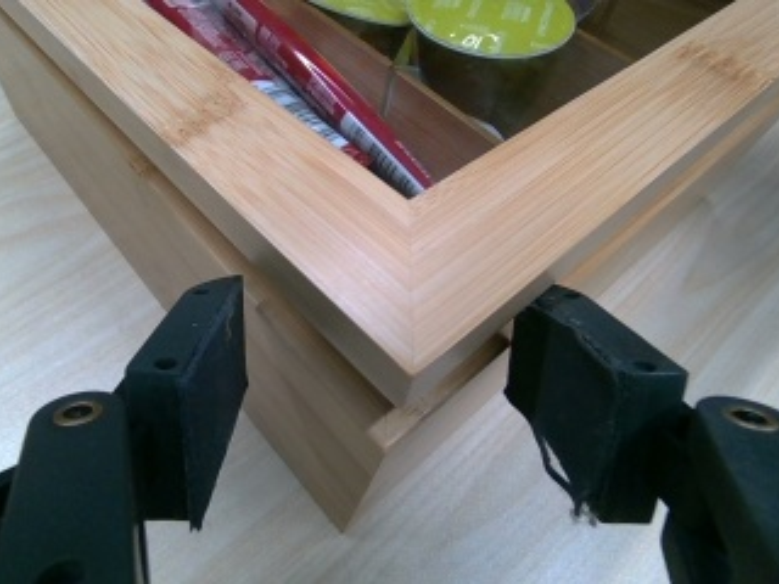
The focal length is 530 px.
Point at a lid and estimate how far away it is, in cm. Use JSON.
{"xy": [495, 30], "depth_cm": 16.0}
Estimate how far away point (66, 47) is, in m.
0.110
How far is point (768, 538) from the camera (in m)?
0.047
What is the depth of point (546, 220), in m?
0.088
